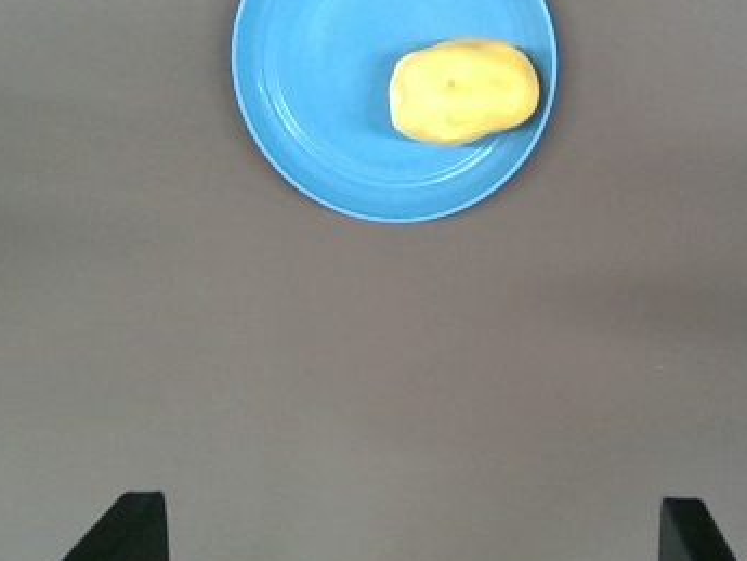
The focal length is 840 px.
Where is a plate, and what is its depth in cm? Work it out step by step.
Position in the image: (323, 57)
Opposite edges: (232, 59), (557, 59)
Size in pixels = 557 - 232 = 325 px
True size: about 20.4 cm
Distance = focal length * true size / size in pixels = 840 * 20.4 / 325 = 52.7 cm
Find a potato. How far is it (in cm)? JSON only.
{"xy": [466, 92], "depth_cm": 49.5}
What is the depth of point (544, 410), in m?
0.62
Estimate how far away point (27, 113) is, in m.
0.55
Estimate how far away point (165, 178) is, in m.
0.56
